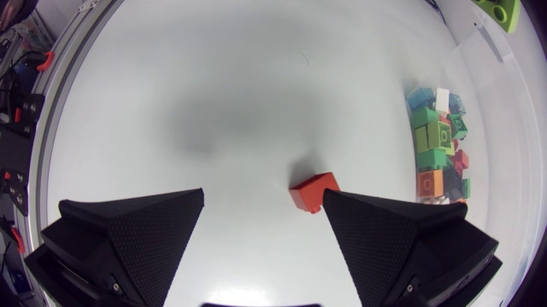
Distance between the spot at (x=179, y=123) and the small red brick located at (x=314, y=189) please 13.3 centimeters.
From where this photo was taken, how far away is the spot at (x=212, y=165)? 16.5 centimeters.
The small red brick located at (x=314, y=189) — depth? 14.1 centimeters.
Is the spot at (x=373, y=159) in front of the spot at (x=268, y=230), as seen from the camera? (yes/no) No.
From this vantage point, how far off is the spot at (x=224, y=66)? 18.8 centimeters.
